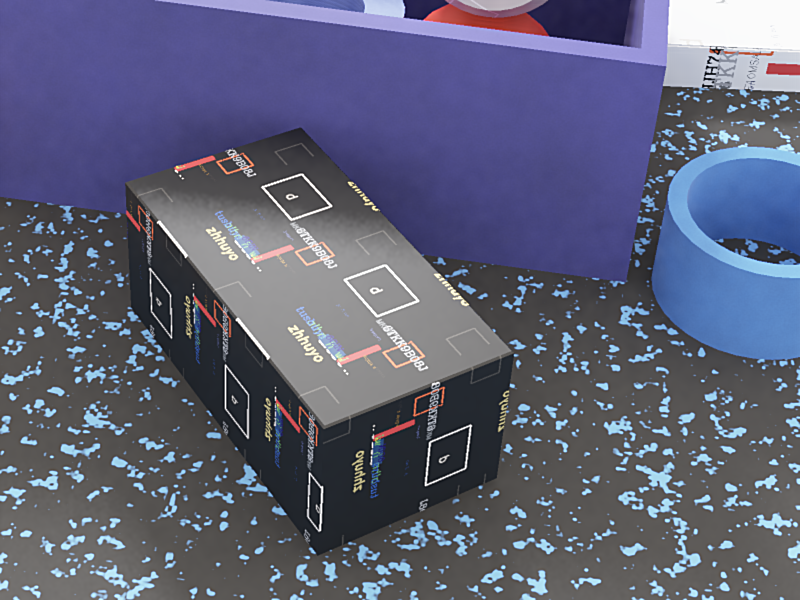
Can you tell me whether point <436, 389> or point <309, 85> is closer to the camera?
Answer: Point <436, 389>.
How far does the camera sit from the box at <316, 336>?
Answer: Roughly 0.703 metres.
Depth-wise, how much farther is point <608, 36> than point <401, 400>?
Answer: Roughly 0.302 metres.
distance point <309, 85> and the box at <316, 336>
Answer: Roughly 0.146 metres.
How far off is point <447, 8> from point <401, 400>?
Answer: Roughly 0.259 metres.
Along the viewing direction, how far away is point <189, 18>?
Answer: Roughly 0.787 metres.
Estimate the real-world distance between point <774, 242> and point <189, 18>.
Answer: Roughly 0.298 metres.
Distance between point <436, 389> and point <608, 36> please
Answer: Roughly 0.356 metres.
